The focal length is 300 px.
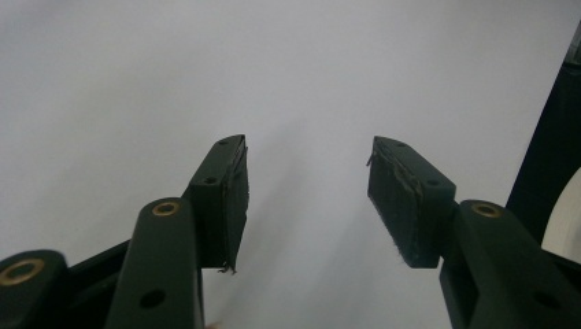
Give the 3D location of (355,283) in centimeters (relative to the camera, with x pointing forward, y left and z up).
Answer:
(14.9, -3.3, -5.9)

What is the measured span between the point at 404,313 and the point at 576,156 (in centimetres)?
27.2

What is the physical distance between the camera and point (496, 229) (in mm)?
67

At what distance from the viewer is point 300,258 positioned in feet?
0.48

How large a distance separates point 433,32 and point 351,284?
18.0 centimetres

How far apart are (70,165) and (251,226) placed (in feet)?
0.30

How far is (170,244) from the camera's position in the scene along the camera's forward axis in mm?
64

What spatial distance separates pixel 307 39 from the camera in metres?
0.19

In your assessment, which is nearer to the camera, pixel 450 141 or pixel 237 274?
pixel 237 274

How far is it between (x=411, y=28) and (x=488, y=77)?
0.209 ft

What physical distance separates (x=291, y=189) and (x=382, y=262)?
0.200 feet

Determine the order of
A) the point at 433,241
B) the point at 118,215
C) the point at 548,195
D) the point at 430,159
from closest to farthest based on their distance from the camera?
the point at 433,241 → the point at 118,215 → the point at 430,159 → the point at 548,195

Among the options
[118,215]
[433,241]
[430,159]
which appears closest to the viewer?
[433,241]

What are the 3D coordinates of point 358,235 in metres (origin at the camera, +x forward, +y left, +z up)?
(0.157, -0.036, -0.037)

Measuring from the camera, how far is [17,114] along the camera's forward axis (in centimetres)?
14.4

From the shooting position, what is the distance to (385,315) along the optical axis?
14.7 cm

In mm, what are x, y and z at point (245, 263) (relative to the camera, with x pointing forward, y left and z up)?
(143, 21, -48)

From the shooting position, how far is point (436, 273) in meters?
0.16

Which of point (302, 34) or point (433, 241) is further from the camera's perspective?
point (302, 34)

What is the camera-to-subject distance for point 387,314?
0.15 m

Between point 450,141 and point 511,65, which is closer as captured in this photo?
point 450,141

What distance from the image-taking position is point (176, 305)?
5.1 cm

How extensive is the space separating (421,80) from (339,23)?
2.59 inches
